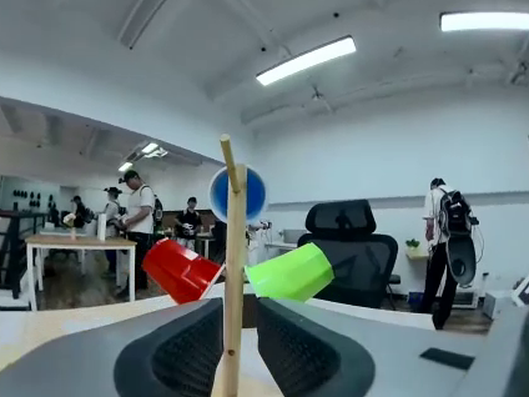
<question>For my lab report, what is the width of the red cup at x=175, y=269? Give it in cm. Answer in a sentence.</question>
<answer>The red cup at x=175, y=269 is approximately 5.3 cm in width.</answer>
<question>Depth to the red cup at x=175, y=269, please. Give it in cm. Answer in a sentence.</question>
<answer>The distance from the camera to the red cup at x=175, y=269 is 18.7 cm.</answer>
